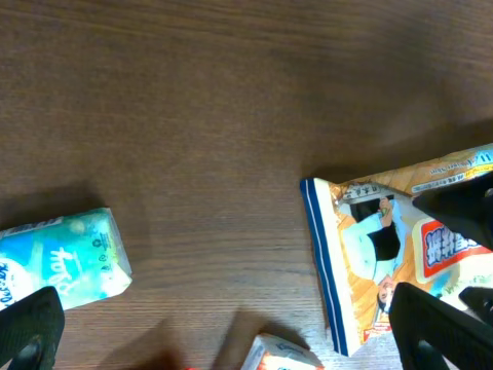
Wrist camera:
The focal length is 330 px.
### Along the approach direction, how far must the gripper still advance to reach the teal packet? Use cm.
8.3

### Could you tell me how far to the left or right the teal packet is from the fingers? Use cm.
left by 9.5

